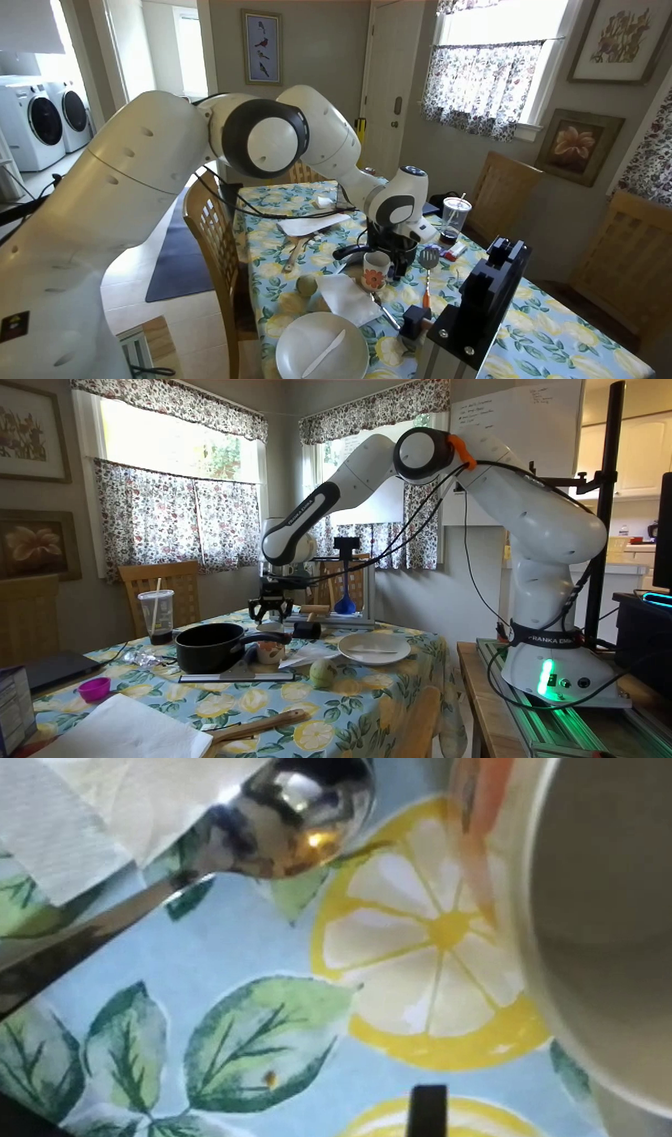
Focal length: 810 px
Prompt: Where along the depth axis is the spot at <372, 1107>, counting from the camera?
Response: approx. 9.1 inches

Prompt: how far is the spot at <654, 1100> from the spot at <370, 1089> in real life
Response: approx. 4.6 inches

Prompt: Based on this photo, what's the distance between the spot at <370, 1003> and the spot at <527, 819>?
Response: approx. 4.7 inches

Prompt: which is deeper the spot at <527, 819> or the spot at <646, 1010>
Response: the spot at <646, 1010>

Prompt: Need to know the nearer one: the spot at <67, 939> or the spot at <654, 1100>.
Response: the spot at <654, 1100>

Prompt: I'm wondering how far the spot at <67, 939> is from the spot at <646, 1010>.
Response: approx. 5.6 inches

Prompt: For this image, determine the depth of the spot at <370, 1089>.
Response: approx. 9.0 inches

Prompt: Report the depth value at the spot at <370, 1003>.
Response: approx. 8.7 inches

